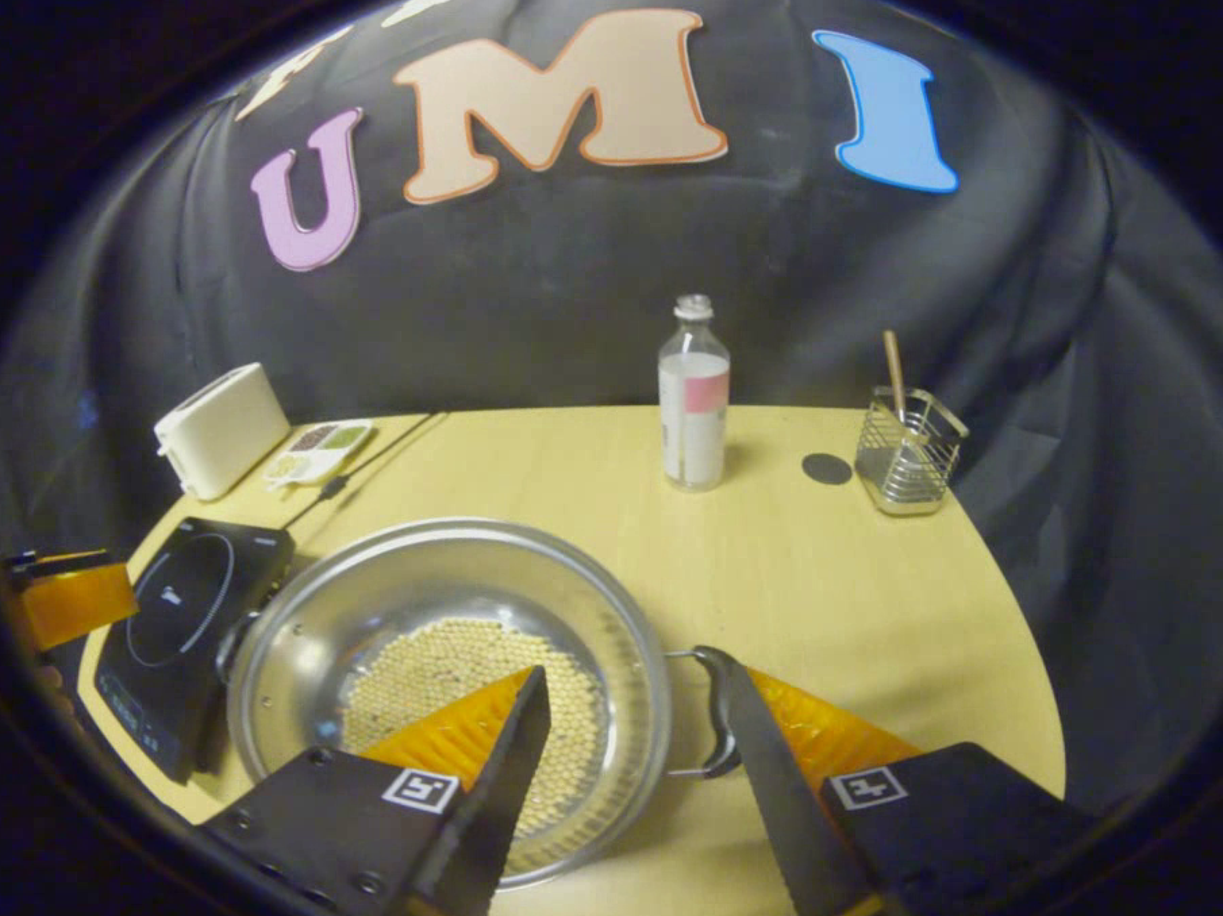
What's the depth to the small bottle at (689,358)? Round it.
34 cm.
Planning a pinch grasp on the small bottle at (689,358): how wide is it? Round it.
6 cm.
